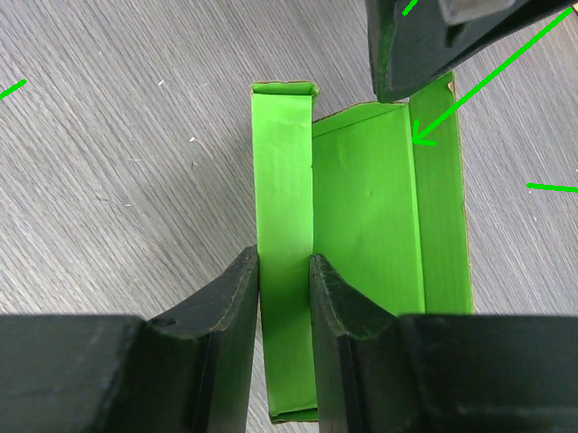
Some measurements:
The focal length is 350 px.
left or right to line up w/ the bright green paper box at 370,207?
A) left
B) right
B)
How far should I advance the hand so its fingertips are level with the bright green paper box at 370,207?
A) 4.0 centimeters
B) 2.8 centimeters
B)
